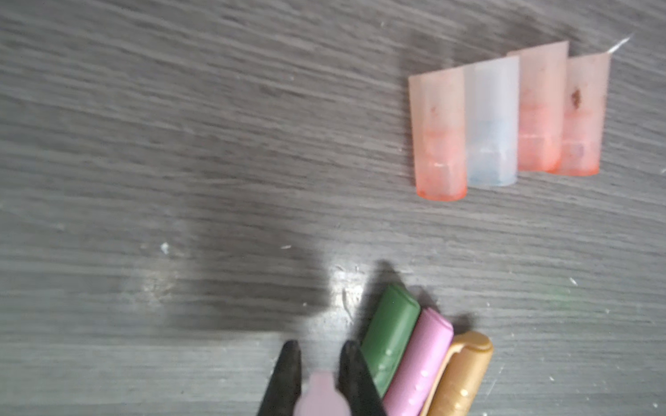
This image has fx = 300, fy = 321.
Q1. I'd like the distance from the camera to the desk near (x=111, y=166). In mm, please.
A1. 79

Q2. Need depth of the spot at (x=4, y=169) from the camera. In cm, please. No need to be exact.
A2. 7

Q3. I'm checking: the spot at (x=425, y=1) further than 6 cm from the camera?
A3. yes

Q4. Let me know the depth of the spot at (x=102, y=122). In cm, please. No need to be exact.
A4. 8

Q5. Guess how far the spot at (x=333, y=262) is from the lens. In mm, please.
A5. 106

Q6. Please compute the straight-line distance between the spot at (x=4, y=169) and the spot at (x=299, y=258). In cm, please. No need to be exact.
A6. 8

